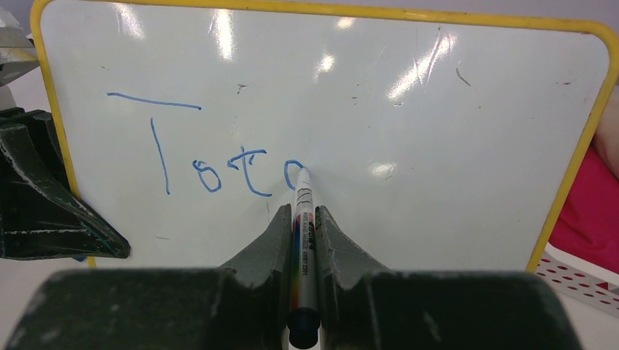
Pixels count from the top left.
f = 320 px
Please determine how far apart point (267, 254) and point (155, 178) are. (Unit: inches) 7.0in
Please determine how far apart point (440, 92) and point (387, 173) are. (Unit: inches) 2.3in
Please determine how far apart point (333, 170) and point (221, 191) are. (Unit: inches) 3.3in
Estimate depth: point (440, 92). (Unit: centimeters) 18.0cm
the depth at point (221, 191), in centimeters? 22.9cm
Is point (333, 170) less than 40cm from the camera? yes
